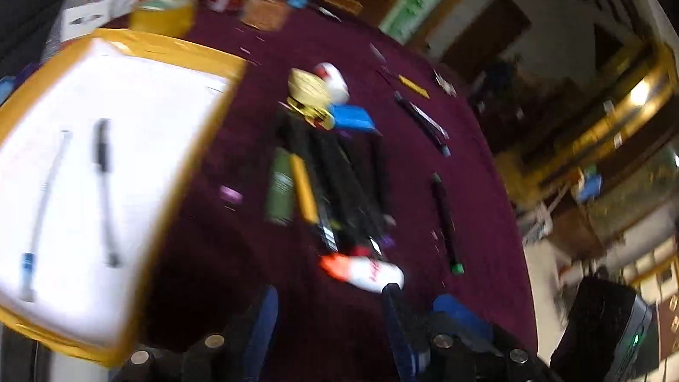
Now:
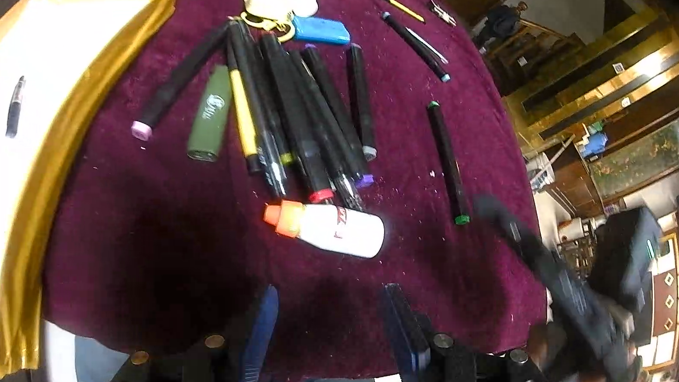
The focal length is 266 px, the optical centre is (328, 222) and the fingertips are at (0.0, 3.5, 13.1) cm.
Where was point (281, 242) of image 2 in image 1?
[334, 285]
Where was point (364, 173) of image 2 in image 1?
[386, 237]
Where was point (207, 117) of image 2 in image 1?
[281, 192]
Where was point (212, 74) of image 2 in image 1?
[277, 155]
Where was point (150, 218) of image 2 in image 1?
[244, 265]
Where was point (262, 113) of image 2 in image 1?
[317, 190]
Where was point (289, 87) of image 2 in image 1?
[336, 172]
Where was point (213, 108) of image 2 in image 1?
[285, 185]
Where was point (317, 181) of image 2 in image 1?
[358, 242]
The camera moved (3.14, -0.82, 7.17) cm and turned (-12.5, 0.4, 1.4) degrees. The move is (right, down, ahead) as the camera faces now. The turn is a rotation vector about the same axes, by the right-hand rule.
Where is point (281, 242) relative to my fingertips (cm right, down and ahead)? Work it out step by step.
Match in image 1: (334, 285)
Lens distortion: small
With the camera's turn undone = (334, 285) rotated by (12.5, -0.4, -1.4) degrees = (333, 226)
Disparity in x = 333 - 281 = 52 px
Pixels from centre = 333 - 328 = 5 px
Depth = (focal length * move right - pixels from centre * move ahead) / disparity = (266 * 3.14 - 5 * 7.17) / 52 = (835.24 - 35.85) / 52 = 799.39 / 52 = 15.4 cm
Right of the camera = (x - centre x) * depth / focal length = (281 - 328) * 15.4 / 266 = -2.7 cm
Down from the camera = (y - centre y) * depth / focal length = (242 - 222) * 15.4 / 266 = 1.2 cm
Offset = (right, down, depth) - fingertips = (-2.7, 1.2, 15.4) - (0.0, 3.5, 13.1) = (-2.7, -2.3, 2.3) cm
Between the fingers? no
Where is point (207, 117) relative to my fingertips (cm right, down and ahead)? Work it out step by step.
Match in image 1: (281, 192)
Lens distortion: too large to triangulate
Depth by eye ~ 14.6 cm
Right of the camera ~ -7.7 cm
Down from the camera ~ -6.6 cm
Offset = (right, down, depth) - fingertips = (-7.7, -6.6, 14.6) - (0.0, 3.5, 13.1) = (-7.7, -10.1, 1.5) cm
Between the fingers? no
